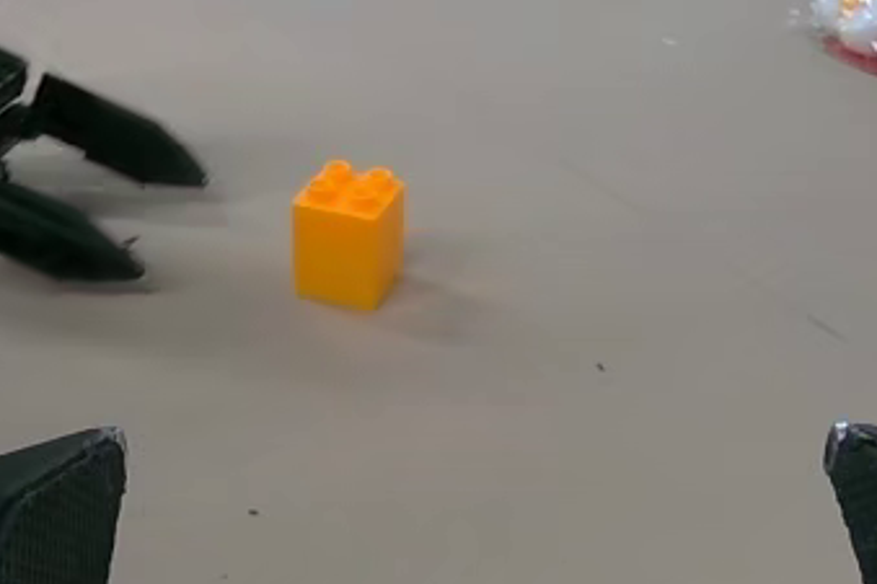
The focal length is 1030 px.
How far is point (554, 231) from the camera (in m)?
0.400
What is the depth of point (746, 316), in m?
0.355
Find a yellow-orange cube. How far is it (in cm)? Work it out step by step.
Pixel: (350, 215)
Edge pixels: (347, 164), (347, 306)
Span in pixels = 306 - 164 = 142 px
Actual span ≈ 4.8 cm
Distance from the camera = focal length * actual span / span in pixels = 1030 * 4.8 / 142 = 34.8 cm
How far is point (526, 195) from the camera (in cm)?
42.4
